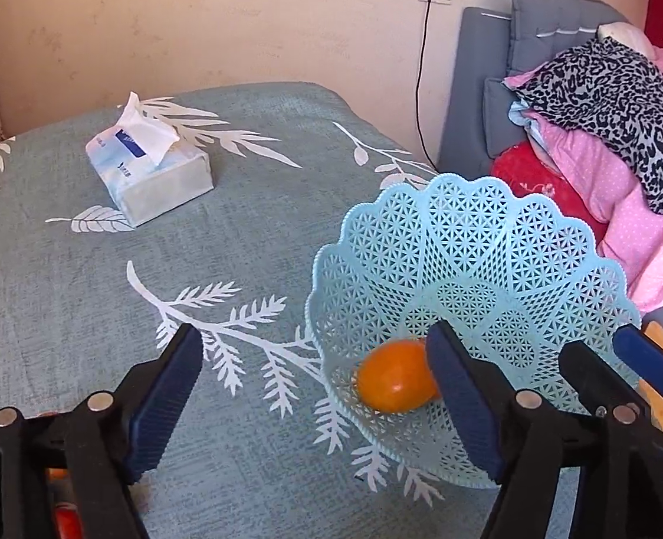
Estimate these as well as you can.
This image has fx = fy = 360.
Query: What's the depth to the spot at pixel (429,136)? Measure in centimetres. Digits only.
Result: 150.8
Query: In this image, is the spot at pixel (487,170) over 70 centimetres away from the camera?
Result: yes
Query: How far into the scene is the spot at pixel (88,466), counting from the camera? Measure in centimetres. Digits only.
Result: 5.2
Query: I want to know how far the spot at pixel (384,159) is from the camera. Measure in centimetres. Digits only.
Result: 39.1
Query: the camera and the spot at pixel (423,171) less than 68 centimetres apart?
Result: yes
Query: Find the depth of the spot at pixel (167,309). Measure in centimetres. Digits only.
Result: 23.6
